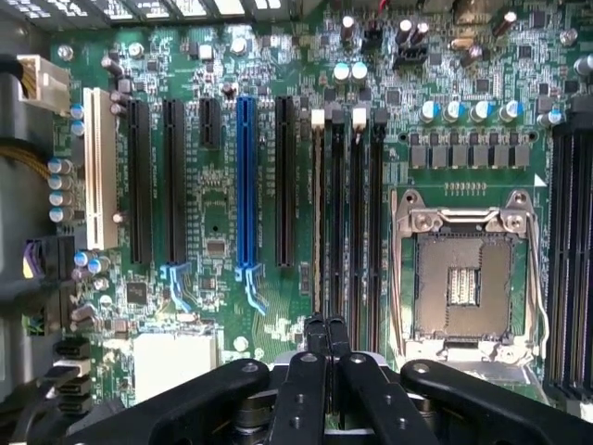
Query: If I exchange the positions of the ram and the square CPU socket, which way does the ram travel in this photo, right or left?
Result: right
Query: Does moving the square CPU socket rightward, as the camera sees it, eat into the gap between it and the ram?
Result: no
